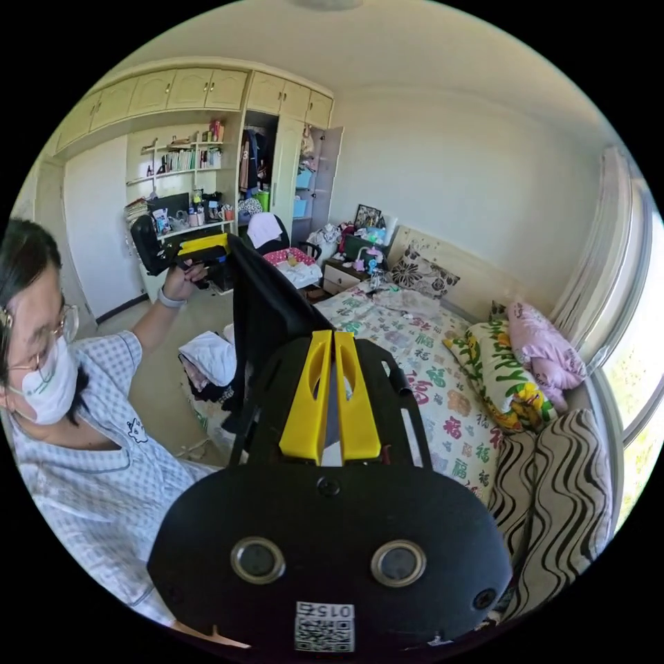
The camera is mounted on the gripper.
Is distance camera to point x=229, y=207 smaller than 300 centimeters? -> Yes.
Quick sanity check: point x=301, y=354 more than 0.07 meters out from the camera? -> Yes.
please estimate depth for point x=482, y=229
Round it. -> ~121 centimeters.
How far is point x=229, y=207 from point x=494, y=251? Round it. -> ~248 centimeters.
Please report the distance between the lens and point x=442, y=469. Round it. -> ~56 centimeters.
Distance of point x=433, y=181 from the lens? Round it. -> ~129 centimeters.
